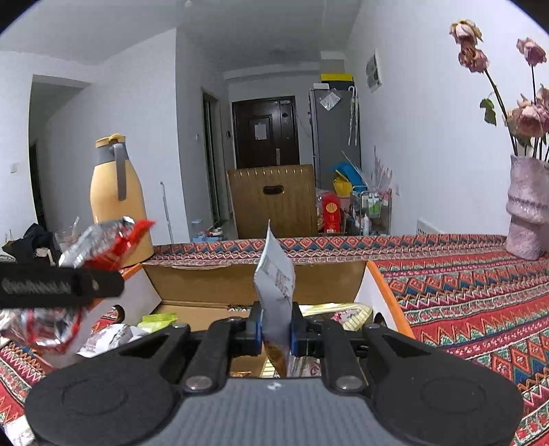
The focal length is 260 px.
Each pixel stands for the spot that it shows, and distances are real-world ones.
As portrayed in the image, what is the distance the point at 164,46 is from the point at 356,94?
2.324m

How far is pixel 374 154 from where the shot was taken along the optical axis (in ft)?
7.239

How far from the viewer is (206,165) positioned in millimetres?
3294

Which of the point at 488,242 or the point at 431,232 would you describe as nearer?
the point at 488,242

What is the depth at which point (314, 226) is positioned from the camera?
3.843 feet

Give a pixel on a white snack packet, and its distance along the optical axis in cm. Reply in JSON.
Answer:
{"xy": [276, 285], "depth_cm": 10.8}

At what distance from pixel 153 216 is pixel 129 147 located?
913 mm

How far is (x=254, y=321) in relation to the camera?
101 mm

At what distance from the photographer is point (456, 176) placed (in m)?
0.900

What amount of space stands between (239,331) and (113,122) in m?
3.392

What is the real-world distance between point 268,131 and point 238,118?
63.0 cm

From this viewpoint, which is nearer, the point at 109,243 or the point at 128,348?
the point at 128,348

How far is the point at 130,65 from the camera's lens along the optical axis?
2116 millimetres

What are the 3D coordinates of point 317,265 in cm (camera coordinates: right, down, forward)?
(5.1, 2.3, 31.4)

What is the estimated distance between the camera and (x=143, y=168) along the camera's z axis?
8.434 feet

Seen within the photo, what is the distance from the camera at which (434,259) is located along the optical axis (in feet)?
1.467

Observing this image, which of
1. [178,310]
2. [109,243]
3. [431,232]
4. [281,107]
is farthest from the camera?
[281,107]

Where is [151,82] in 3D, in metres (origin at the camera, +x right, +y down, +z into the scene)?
(-1.410, -1.885, 2.206)
